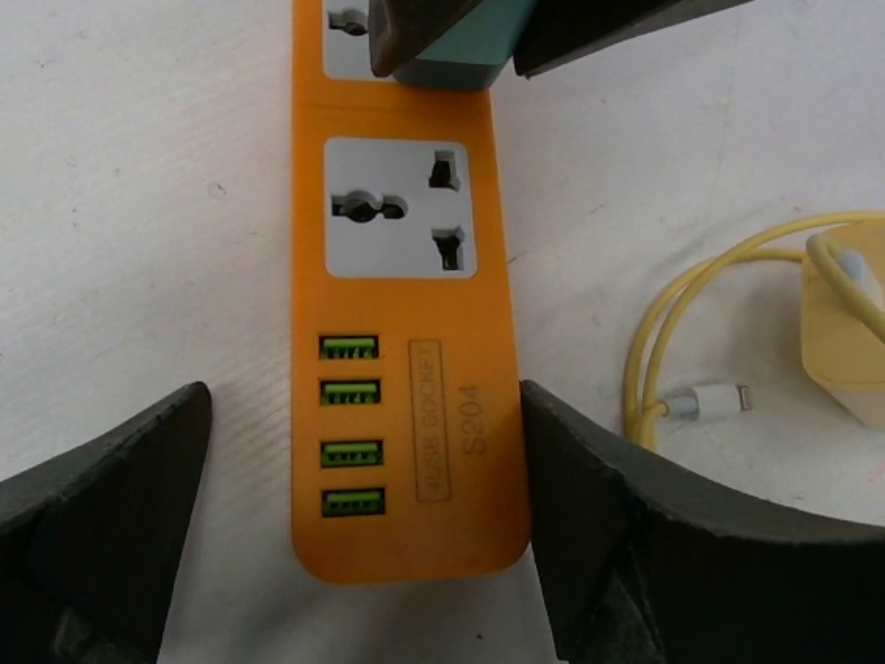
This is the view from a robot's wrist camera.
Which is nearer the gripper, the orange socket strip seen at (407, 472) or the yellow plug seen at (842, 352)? the orange socket strip
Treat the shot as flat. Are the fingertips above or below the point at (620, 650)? above
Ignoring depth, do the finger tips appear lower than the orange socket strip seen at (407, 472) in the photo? no
